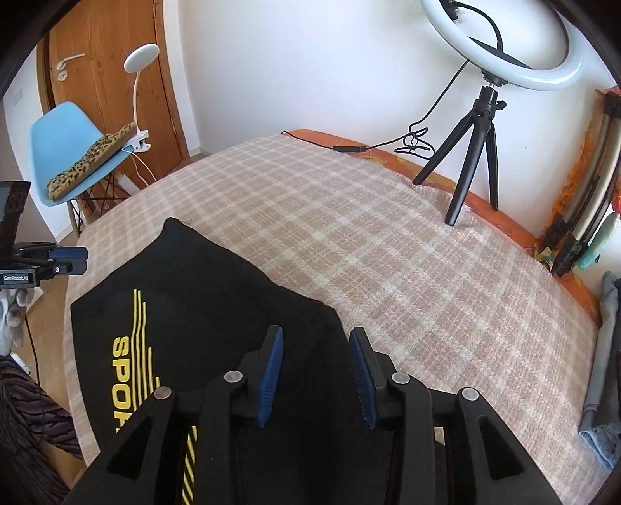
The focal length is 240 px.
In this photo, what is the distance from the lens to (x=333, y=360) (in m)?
0.159

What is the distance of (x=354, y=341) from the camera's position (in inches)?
4.05

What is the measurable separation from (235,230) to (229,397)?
0.236 meters

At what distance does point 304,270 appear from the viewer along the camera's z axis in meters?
0.227

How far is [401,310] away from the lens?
19.4 cm

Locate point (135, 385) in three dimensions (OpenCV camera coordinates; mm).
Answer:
(-152, 99, 143)

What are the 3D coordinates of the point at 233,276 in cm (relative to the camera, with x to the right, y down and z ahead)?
(-7.1, 0.7, 20.7)

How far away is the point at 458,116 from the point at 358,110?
8.90 inches

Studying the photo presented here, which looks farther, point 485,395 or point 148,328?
point 148,328

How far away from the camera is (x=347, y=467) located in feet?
0.358

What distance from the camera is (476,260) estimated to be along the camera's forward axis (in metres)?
0.231

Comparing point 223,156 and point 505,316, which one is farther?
point 223,156

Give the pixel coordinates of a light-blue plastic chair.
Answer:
(73,143)

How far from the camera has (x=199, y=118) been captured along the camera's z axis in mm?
1174

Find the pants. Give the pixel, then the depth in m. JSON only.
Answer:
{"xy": [193, 310], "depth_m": 0.190}

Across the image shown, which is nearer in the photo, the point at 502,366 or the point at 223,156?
the point at 502,366

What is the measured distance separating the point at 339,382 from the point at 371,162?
1.276 feet

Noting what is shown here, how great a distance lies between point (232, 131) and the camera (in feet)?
3.045

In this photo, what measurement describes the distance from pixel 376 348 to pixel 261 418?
5.08 inches
